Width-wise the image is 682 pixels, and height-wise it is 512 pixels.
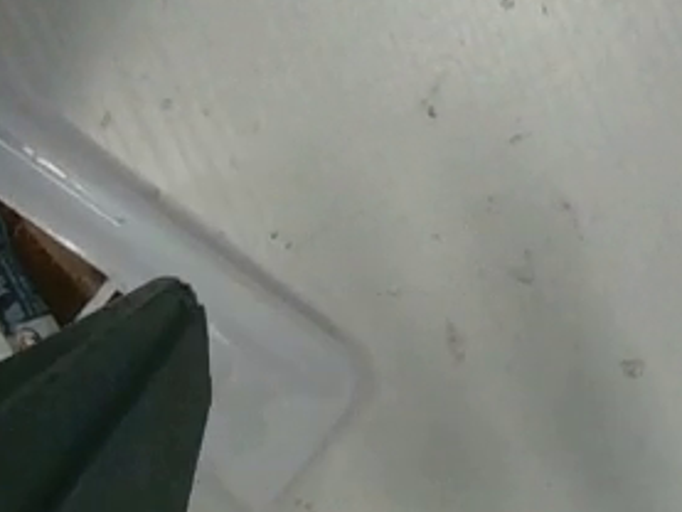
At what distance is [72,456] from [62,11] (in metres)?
0.158

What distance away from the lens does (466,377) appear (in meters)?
0.263

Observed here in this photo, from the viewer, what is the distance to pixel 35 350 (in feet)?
0.396

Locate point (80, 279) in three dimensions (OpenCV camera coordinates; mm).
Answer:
(-54, 4, 240)

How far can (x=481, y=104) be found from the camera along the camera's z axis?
24.9 cm

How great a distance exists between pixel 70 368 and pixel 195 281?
0.455 ft

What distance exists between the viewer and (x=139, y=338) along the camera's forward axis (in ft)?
0.434

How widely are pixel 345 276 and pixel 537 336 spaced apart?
4.9cm

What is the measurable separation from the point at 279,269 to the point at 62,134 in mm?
58

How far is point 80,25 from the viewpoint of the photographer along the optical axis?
0.816ft

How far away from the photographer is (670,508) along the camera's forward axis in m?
0.269

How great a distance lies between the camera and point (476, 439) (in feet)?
0.875

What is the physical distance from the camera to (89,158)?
10.03 inches

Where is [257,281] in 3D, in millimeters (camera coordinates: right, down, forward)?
(-18, 6, 260)

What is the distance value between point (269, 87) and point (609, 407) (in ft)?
0.374

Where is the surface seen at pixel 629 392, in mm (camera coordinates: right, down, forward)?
(72, 34, 263)

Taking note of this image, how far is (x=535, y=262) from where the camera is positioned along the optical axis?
0.843ft
